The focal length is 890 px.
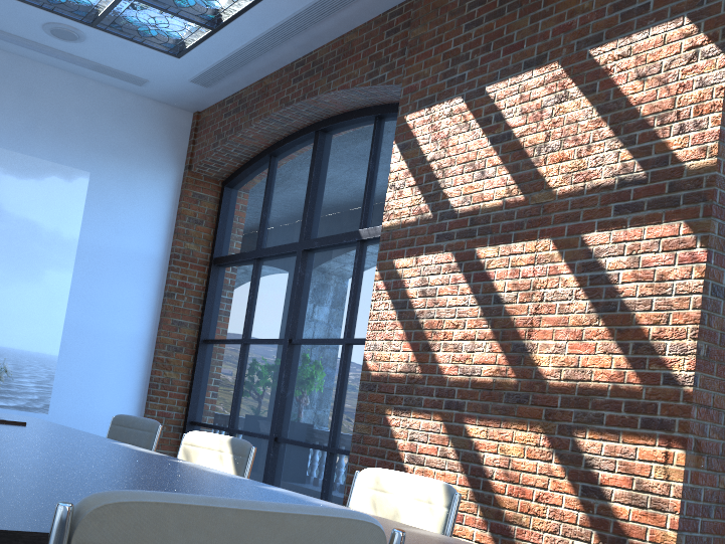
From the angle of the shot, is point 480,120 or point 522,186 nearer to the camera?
point 522,186

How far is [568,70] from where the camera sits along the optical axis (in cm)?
479

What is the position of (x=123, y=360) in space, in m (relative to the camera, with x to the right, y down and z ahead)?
(-2.36, 0.87, 8.61)

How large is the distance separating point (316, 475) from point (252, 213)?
116 inches

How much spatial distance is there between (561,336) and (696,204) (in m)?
0.88

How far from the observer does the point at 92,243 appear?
8525 mm

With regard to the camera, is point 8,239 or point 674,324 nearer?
point 674,324

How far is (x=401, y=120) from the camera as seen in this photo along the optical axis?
5990 millimetres

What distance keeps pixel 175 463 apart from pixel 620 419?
1976mm

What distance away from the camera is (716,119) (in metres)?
3.97

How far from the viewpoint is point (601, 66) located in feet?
15.1

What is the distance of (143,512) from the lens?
3.71 feet

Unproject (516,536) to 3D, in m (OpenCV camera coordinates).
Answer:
(0.75, 1.30, 4.35)

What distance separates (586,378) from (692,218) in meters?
0.85

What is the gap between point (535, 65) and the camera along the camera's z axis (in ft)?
16.5

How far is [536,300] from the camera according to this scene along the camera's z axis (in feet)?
15.1

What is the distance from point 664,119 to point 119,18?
4.69 meters

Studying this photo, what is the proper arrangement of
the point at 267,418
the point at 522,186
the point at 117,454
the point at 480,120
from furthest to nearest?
the point at 267,418 → the point at 480,120 → the point at 522,186 → the point at 117,454

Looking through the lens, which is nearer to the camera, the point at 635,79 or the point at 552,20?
the point at 635,79

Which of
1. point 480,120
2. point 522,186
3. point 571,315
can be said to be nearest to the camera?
point 571,315

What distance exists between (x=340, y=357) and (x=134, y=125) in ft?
11.9

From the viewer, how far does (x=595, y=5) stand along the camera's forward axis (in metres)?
4.74

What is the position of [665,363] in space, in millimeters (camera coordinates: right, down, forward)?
(1294, 395, 3888)
